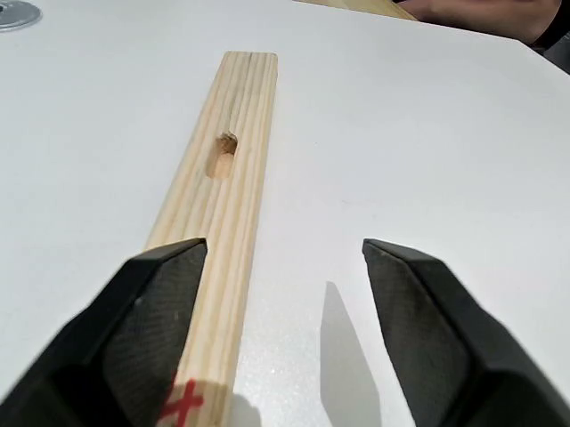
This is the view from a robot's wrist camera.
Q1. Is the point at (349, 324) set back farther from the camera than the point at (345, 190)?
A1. Nope.

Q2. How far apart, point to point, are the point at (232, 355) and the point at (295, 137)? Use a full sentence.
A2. From the point at (232, 355) to the point at (295, 137) it is 13.9 cm.

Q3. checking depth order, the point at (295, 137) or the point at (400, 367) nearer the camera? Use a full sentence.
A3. Measured from the camera, the closer of the point at (295, 137) and the point at (400, 367) is the point at (400, 367).

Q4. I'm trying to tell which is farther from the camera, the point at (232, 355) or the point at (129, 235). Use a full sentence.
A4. Comparing how far the point at (232, 355) and the point at (129, 235) are from the camera, the farther is the point at (129, 235).

